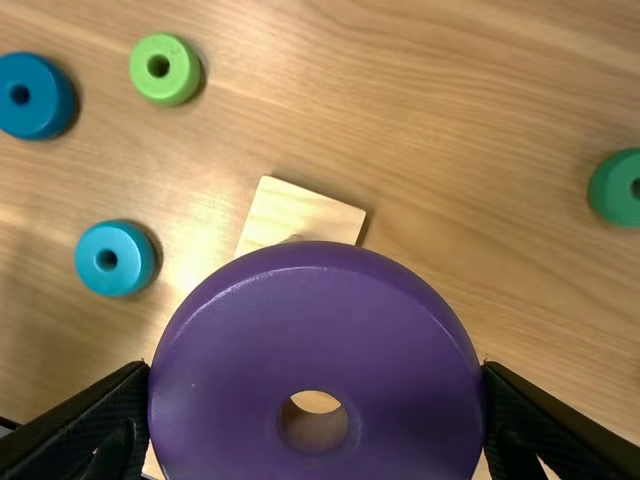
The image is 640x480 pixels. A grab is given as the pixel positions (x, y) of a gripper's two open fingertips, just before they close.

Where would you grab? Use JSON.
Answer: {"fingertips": [[105, 208], [135, 304]]}

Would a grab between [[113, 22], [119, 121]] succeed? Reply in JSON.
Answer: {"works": false, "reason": "misses"}

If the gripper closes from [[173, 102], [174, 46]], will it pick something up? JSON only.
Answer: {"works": false, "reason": "too_narrow"}

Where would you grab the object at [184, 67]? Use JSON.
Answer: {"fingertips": [[145, 112], [195, 34]]}

